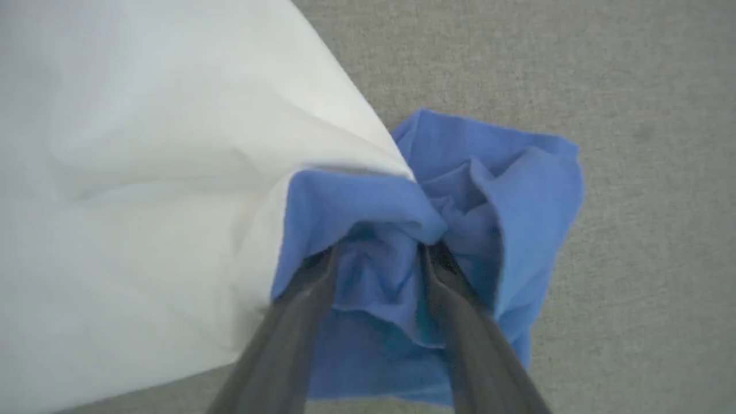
From the camera, how far is the point at (467, 20)? Give it in centimetres. Just the number.
Answer: 12.8
Is it more than 8 cm from the camera to the point at (633, 30)?
Answer: yes
Kindly provide the distance between the point at (532, 22) and the point at (509, 90). Give it in centimetres. Just the number.
Answer: 3.7
